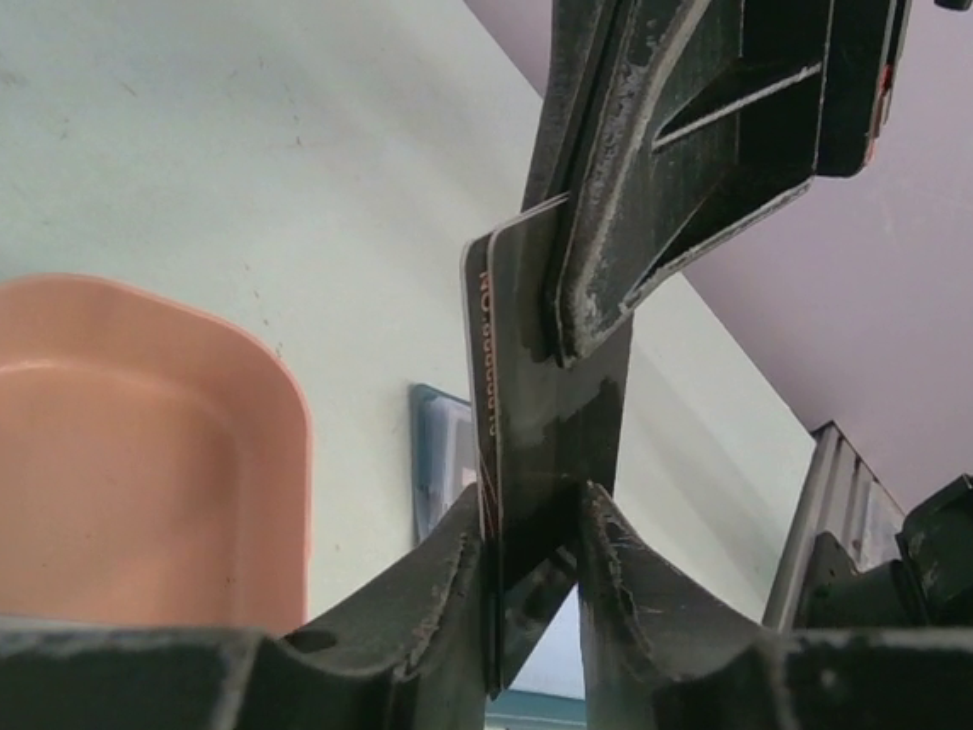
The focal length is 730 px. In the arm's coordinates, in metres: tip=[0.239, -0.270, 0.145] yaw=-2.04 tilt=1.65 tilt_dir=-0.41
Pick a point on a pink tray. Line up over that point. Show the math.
Pink tray: pixel (101, 494)
Going straight down, the gripper lands at: (535, 498)
Gap right in the picture ≈ -0.065 m
Gap up in the picture ≈ 0.051 m
Picture right, in the arm's axes = (cos(yaw), sin(yaw)) = (cos(-2.04), sin(-2.04)) = (-0.452, -0.892)
Picture up, in the arm's axes = (-sin(yaw), cos(yaw)) = (0.892, -0.452)
Move = gap right × picture right + gap up × picture up = -0.065 × (-0.452, -0.892) + 0.051 × (0.892, -0.452) = (0.075, 0.035) m
Goal = tip + move = (0.239, -0.270) + (0.075, 0.035) = (0.314, -0.235) m
Distance to move = √(0.075² + 0.035²) = 0.083 m
Lined up already (within 0.02 m)? 0.083 ≥ 0.02, so no
